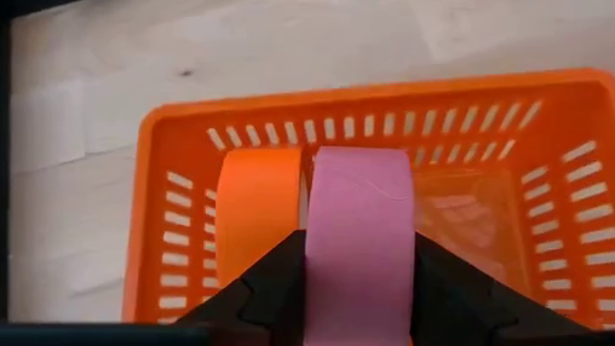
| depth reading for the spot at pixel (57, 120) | 8.0 inches |
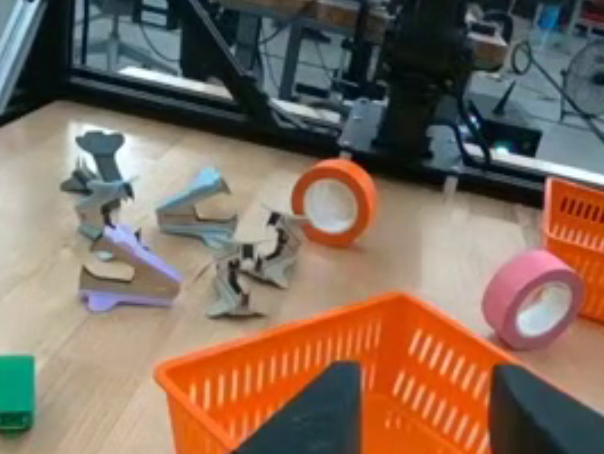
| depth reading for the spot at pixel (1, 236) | 19.0 inches |
